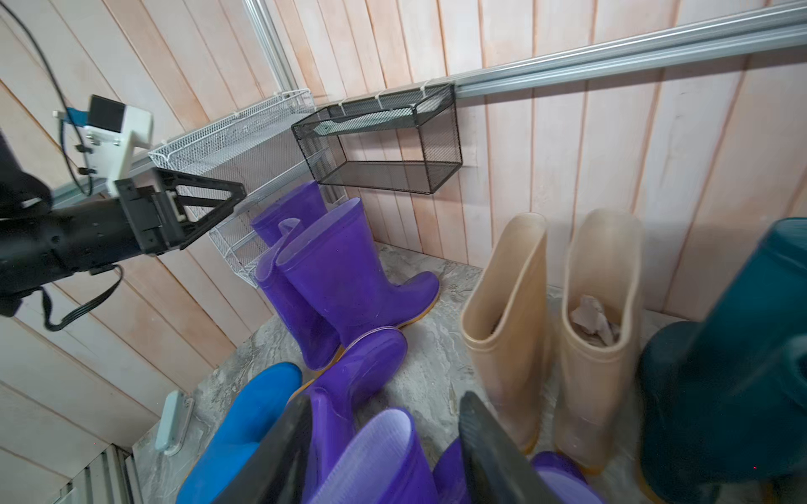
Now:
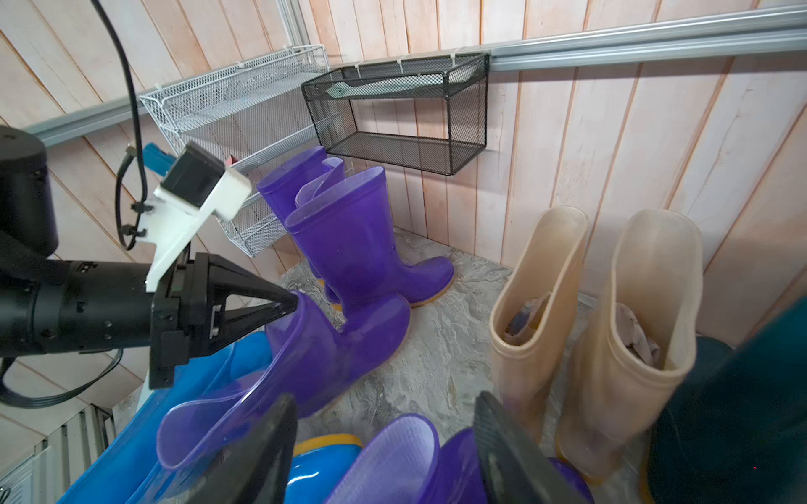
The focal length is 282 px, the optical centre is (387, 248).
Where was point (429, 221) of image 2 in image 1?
[422, 237]
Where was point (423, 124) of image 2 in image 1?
[407, 149]
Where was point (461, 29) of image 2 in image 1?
[428, 64]
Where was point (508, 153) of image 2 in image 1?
[485, 167]
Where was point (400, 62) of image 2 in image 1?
[377, 97]
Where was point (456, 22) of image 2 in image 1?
[424, 58]
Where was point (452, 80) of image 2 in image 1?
[421, 110]
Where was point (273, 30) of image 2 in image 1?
[263, 80]
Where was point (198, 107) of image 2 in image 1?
[200, 156]
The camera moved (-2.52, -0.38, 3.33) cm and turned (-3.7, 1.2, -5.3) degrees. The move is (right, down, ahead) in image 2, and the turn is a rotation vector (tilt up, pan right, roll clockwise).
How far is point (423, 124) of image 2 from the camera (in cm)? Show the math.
Match in image 1: (407, 149)
Lens distortion: small, but non-square pixels can throw off triangulation
Depth ≈ 60.5 cm
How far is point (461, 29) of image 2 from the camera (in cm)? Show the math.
Match in image 1: (428, 64)
Lens distortion: small, but non-square pixels can throw off triangulation
Depth ≈ 46.9 cm
